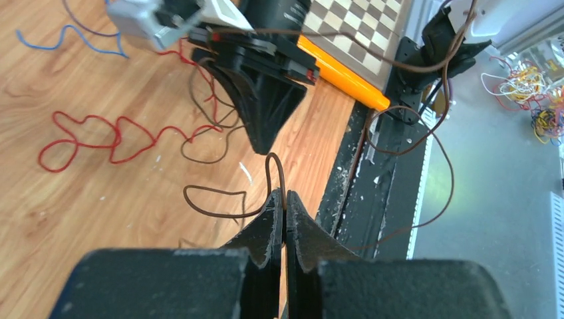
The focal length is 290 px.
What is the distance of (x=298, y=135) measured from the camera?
1.379 feet

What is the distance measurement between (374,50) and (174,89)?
1.133 ft

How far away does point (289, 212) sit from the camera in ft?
0.357

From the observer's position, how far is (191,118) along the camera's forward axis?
366 mm

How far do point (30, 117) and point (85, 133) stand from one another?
5.2cm

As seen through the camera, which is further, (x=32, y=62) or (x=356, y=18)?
(x=356, y=18)

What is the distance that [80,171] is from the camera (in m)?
0.301

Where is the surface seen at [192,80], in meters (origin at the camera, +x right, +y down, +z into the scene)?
(-0.126, -0.108, 0.381)

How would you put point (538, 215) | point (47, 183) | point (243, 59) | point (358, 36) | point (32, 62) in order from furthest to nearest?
point (538, 215), point (358, 36), point (32, 62), point (47, 183), point (243, 59)

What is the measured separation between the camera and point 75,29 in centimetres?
34.2

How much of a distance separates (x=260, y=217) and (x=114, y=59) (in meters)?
0.351

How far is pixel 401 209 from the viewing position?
447 mm

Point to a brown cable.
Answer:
[282,179]

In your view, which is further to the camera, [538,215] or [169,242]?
[538,215]

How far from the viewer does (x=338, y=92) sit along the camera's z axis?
47.7 centimetres

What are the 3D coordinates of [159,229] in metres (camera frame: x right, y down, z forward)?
(-0.140, 0.074, 0.314)

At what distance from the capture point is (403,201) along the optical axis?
453 mm

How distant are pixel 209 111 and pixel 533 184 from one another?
2.234 ft
